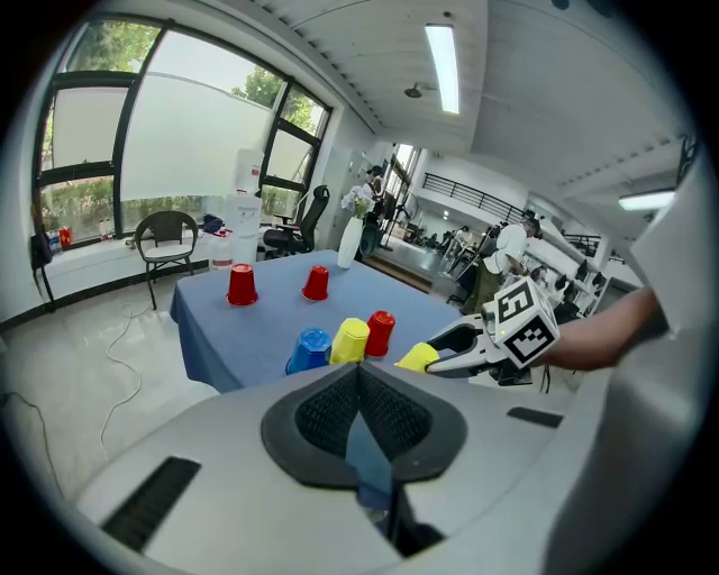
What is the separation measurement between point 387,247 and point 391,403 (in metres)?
4.28

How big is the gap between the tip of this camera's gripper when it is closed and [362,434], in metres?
0.17

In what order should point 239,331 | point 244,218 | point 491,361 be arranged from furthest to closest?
point 244,218, point 239,331, point 491,361

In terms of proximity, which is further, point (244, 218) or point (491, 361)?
point (244, 218)

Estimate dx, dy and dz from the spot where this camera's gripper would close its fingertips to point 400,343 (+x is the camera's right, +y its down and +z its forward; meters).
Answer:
(0.100, 0.099, 0.283)

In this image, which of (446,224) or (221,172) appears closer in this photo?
(221,172)

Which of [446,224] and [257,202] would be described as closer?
[257,202]

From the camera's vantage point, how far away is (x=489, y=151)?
81.94 inches

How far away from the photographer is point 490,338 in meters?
0.20

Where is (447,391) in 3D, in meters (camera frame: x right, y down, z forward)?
(0.045, 0.055, 0.070)

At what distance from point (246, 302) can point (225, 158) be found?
2299 mm

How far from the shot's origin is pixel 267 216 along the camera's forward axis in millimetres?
2518

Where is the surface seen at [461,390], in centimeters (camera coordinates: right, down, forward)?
(5.4, 5.6, 7.0)

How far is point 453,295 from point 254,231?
3.42m

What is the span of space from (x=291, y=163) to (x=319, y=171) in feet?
1.59

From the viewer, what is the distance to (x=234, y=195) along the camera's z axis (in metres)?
1.36

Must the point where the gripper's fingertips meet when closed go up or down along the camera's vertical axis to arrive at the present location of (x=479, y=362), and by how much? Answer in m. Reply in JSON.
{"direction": "down", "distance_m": 0.056}

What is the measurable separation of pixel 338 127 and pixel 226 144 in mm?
1784

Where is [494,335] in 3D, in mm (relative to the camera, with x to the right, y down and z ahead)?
(185, 73, 183)

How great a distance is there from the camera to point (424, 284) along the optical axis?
309.2 cm

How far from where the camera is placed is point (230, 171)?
1.60 meters

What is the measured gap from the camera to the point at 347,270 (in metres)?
0.72

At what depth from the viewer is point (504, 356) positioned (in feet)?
0.52

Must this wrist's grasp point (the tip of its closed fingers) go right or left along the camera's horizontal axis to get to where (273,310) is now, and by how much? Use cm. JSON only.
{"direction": "left", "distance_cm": 19.6}

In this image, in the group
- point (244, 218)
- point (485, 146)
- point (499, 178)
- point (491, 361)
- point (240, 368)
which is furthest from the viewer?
point (499, 178)

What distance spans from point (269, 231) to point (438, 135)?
3478 millimetres

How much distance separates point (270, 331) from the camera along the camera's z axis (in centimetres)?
30.4
